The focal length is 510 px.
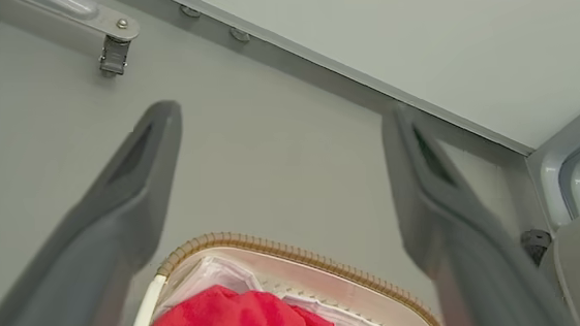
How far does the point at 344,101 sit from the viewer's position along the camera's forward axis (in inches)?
34.64

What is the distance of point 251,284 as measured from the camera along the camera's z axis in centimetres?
48.1

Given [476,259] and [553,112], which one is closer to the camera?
[476,259]

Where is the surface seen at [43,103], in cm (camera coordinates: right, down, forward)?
(-30.3, -7.3, 60.7)

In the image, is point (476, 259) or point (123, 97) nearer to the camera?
point (476, 259)

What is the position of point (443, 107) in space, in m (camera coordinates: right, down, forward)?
(0.260, -0.095, 0.861)

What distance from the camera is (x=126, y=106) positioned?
662 millimetres

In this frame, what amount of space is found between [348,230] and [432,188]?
64.3 cm

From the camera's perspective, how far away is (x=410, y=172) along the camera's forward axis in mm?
91

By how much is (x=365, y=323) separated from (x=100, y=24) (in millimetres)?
471

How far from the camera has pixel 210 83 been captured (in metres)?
0.758

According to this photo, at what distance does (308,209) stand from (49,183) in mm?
332

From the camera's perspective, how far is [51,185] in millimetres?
558

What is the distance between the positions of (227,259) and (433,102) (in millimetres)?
526

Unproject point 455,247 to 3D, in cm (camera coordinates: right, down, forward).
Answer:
(2.5, 1.2, 7.9)

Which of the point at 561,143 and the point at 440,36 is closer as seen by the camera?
the point at 440,36

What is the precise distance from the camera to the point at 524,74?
0.795m

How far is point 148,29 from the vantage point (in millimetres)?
761

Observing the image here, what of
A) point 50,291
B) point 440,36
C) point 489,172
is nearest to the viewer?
point 50,291

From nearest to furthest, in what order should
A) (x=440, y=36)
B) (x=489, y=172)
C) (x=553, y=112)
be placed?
(x=440, y=36) < (x=553, y=112) < (x=489, y=172)

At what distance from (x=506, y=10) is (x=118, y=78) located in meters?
0.555

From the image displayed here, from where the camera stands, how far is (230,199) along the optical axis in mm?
659
